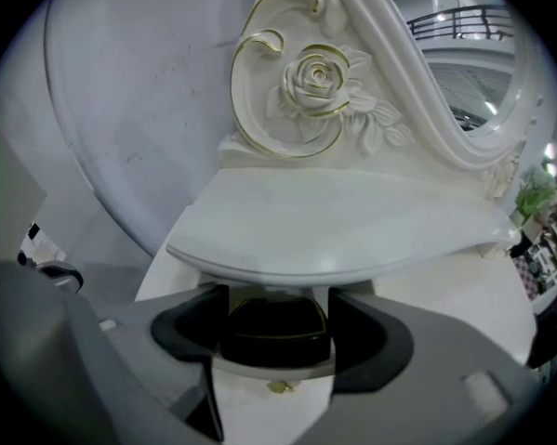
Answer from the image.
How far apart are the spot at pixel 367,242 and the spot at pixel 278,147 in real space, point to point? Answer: Just about 5.2 in.
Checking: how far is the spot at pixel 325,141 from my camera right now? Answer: It's about 5.5 in away.
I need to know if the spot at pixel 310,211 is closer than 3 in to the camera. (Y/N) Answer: N.
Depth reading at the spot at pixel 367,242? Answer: The camera is 3.6 in from the spot at pixel 367,242.
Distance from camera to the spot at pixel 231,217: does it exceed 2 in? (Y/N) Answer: Y.
